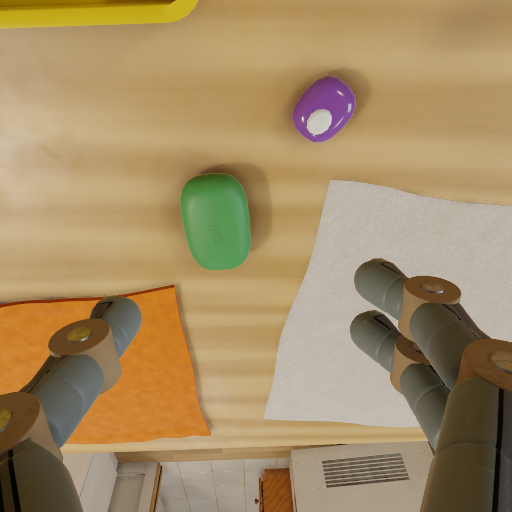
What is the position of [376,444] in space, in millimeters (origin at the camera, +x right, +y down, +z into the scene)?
(710, 1110, 2110)

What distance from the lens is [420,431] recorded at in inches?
20.08

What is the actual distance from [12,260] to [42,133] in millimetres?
126

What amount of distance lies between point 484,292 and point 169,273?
0.305m

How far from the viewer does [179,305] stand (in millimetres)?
350

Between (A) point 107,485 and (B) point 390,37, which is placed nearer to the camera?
(B) point 390,37

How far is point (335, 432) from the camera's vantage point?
504 millimetres

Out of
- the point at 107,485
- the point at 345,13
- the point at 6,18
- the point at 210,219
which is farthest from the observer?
the point at 107,485

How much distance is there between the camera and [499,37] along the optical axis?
0.225 meters

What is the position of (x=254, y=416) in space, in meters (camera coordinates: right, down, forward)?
(-0.002, 0.212, 0.472)

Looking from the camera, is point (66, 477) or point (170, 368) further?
point (170, 368)

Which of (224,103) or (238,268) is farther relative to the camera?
(238,268)

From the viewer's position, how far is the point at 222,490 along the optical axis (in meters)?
2.480

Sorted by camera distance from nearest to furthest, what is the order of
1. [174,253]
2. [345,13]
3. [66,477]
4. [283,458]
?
[66,477] → [345,13] → [174,253] → [283,458]

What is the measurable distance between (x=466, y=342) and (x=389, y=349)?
33 mm

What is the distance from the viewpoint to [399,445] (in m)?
2.087

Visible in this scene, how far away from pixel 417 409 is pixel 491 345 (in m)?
0.028

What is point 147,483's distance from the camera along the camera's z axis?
210.2 centimetres

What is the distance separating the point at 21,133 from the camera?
24.9 centimetres

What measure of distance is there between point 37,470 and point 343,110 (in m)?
0.233

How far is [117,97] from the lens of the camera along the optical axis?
0.238m

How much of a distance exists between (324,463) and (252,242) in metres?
2.210

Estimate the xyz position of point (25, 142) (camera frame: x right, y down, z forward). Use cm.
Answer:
(-16.3, -8.0, 25.3)
